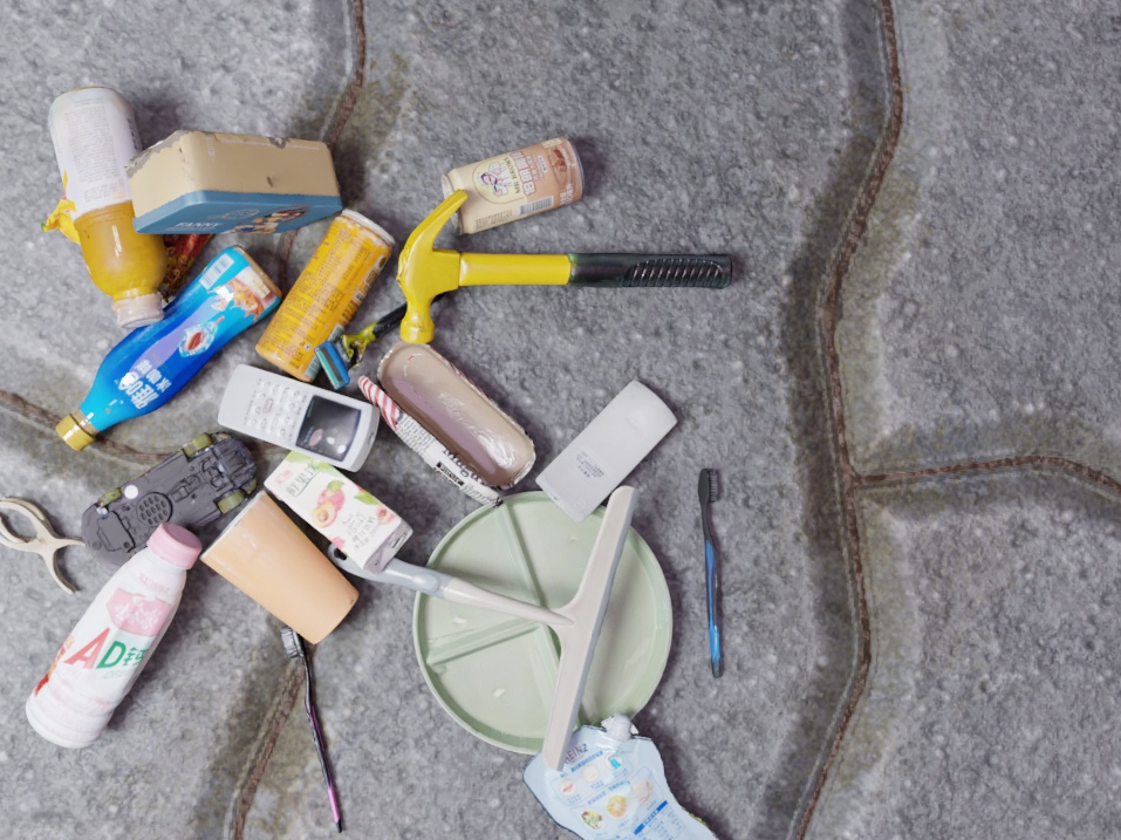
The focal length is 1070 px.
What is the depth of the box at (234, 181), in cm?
86.7
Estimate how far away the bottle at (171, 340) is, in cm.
91.5
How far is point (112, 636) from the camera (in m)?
0.854
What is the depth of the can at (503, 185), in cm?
94.3
